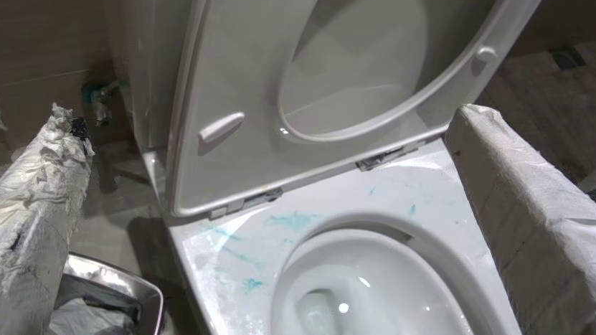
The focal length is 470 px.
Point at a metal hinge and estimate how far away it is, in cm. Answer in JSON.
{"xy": [237, 206], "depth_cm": 57.5}
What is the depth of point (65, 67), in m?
0.821
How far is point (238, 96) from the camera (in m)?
0.415
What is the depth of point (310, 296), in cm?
74.0
